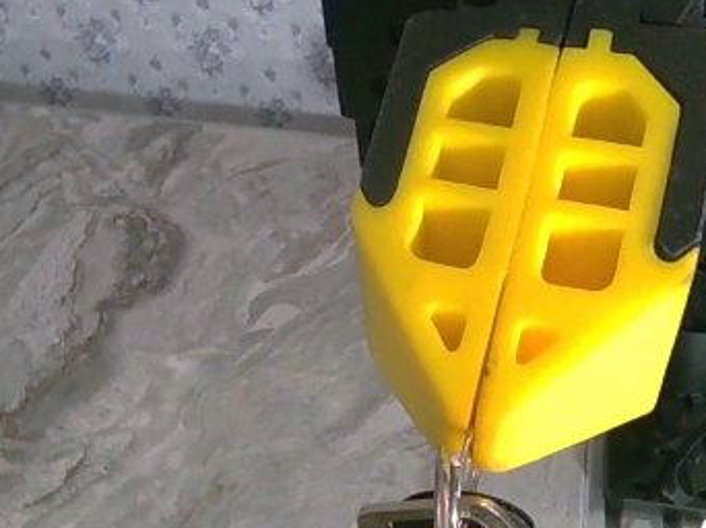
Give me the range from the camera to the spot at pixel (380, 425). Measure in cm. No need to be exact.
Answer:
That's 46 centimeters.
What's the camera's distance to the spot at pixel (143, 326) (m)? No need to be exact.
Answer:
0.53 meters, roughly.
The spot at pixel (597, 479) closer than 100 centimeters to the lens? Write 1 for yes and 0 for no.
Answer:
1
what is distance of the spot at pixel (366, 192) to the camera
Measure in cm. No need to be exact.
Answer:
It's about 12 centimeters away.
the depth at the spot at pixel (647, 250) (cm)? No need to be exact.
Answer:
11 centimeters, roughly.
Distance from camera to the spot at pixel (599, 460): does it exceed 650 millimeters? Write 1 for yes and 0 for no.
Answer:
0
